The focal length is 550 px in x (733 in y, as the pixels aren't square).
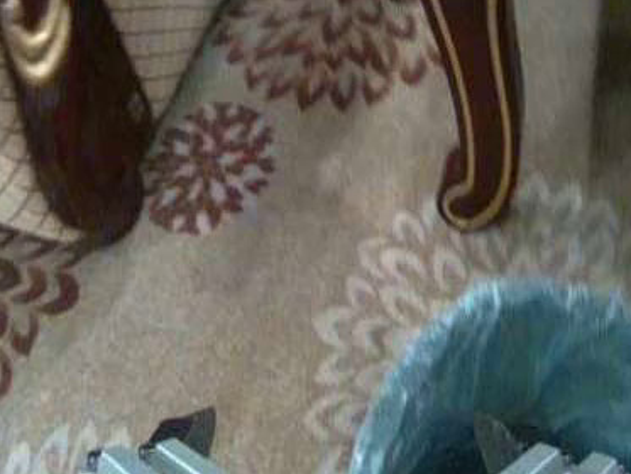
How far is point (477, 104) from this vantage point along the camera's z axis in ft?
2.083

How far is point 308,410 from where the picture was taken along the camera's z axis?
0.635 metres

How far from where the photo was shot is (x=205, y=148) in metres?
0.903

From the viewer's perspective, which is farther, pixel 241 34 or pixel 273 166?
pixel 241 34

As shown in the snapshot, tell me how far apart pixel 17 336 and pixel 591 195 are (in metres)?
0.796

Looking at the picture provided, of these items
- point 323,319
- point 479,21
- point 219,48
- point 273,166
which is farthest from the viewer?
point 219,48

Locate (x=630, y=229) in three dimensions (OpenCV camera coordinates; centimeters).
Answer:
(38.9, -0.7, 67.3)

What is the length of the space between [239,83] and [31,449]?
1.782ft

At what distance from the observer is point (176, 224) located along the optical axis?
0.829 metres

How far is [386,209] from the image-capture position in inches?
30.18

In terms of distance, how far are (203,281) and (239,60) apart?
1.252ft

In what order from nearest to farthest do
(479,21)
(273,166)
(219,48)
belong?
(479,21) < (273,166) < (219,48)

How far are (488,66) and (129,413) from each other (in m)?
0.521

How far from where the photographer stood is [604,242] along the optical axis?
667 millimetres

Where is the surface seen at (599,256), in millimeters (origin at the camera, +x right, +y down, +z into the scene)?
(344, 17, 659)

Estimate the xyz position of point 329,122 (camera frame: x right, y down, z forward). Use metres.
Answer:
(0.022, -0.137, 0.880)

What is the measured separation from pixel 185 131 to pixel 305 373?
0.428 m

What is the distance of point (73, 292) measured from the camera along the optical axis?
79.8 cm

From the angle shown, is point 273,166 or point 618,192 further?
point 273,166

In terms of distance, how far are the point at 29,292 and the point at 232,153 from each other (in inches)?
13.39

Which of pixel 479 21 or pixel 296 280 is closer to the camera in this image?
pixel 479 21

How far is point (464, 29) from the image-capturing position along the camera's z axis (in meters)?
0.590

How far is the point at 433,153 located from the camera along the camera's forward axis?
0.800 m
